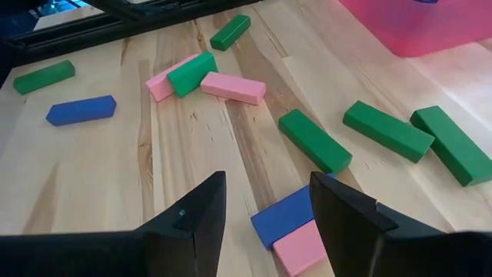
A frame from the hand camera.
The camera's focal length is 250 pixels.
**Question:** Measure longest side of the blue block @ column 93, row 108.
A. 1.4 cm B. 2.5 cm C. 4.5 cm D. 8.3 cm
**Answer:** D

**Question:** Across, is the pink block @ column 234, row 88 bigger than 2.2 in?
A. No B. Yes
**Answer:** A

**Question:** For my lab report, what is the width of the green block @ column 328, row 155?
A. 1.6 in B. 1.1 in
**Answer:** B

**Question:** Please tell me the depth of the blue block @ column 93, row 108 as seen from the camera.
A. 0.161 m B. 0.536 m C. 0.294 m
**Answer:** C

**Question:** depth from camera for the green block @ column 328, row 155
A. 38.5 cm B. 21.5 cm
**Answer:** B

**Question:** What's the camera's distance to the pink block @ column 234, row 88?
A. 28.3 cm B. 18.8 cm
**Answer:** A

